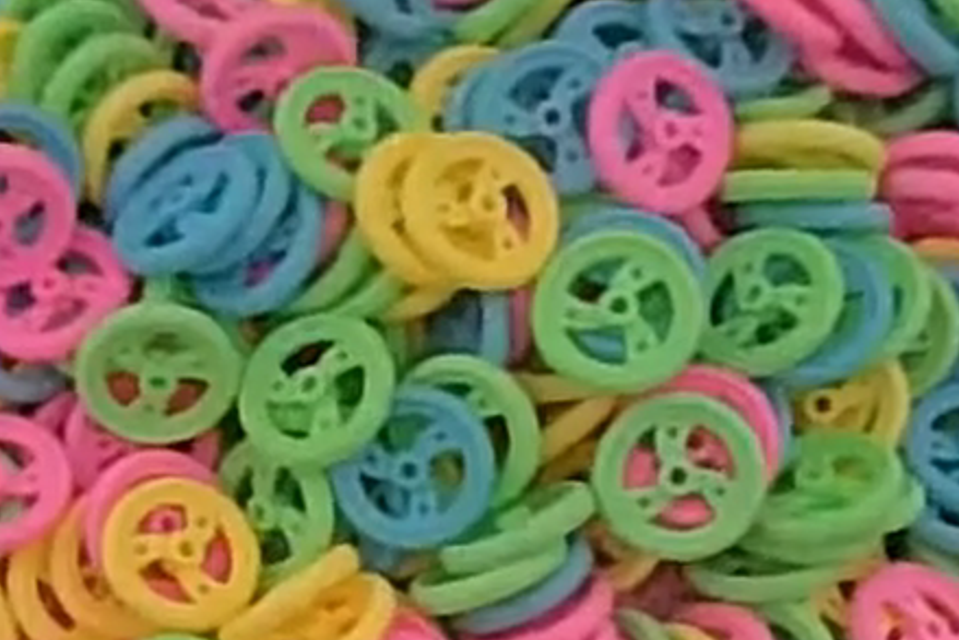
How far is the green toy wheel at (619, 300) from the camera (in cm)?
29.0
